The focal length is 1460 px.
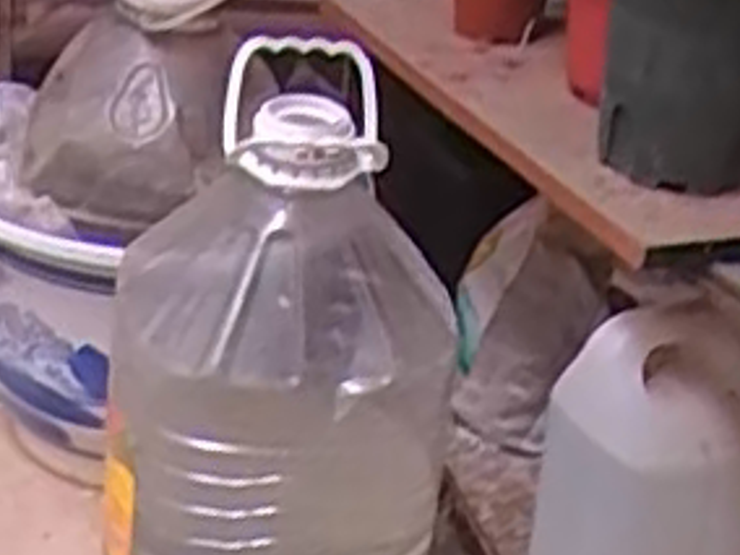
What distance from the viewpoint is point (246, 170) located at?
1.006 metres

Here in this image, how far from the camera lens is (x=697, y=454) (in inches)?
41.44

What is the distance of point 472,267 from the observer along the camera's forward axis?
4.515ft

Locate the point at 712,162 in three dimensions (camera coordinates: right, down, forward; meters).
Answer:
(0.234, -0.078, 1.006)

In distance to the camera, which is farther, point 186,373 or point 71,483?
point 71,483

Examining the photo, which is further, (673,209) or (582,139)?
(582,139)

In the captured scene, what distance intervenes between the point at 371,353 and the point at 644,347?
0.636 feet

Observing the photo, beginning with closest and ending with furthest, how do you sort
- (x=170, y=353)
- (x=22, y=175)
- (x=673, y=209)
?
(x=673, y=209) < (x=170, y=353) < (x=22, y=175)

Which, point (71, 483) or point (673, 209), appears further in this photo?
point (71, 483)

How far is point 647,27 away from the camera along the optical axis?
0.985 m

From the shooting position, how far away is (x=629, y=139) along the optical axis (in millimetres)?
1024

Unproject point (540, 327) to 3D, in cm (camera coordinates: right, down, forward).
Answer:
(16.3, 4.7, 139.0)

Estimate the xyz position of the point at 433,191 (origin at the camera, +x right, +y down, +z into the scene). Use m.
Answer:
(0.061, -0.081, 1.393)

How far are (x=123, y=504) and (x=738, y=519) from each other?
1.537 ft

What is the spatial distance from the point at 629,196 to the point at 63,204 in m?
0.524

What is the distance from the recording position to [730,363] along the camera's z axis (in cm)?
105.2

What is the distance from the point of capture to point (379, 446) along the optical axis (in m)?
1.059

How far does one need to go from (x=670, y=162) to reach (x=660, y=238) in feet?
0.278

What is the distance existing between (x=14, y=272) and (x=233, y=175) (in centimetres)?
34.8

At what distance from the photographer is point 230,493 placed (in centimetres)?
106.2

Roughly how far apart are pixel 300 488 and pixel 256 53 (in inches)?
12.56

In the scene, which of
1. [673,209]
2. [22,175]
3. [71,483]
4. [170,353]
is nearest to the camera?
[673,209]

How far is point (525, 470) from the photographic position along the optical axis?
132.6 centimetres
